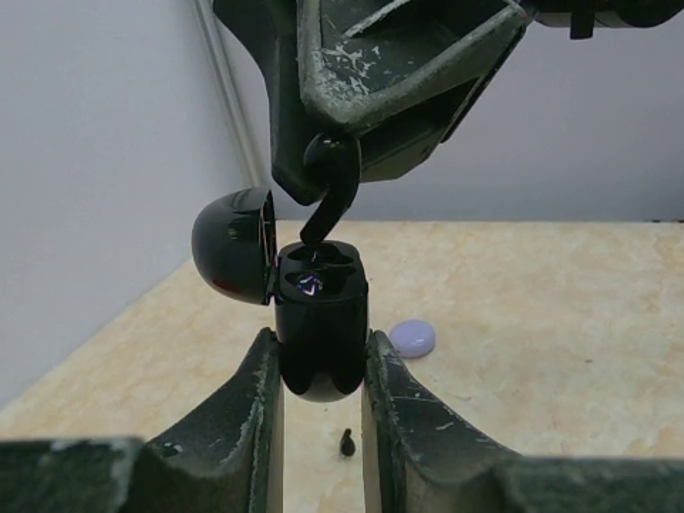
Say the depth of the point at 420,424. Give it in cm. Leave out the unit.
9.4
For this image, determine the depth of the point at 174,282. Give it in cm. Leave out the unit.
84.5
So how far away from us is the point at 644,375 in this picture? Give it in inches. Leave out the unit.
19.2
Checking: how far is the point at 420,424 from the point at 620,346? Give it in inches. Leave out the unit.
19.7
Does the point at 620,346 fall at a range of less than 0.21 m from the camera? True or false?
false
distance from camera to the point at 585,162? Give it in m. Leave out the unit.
0.776
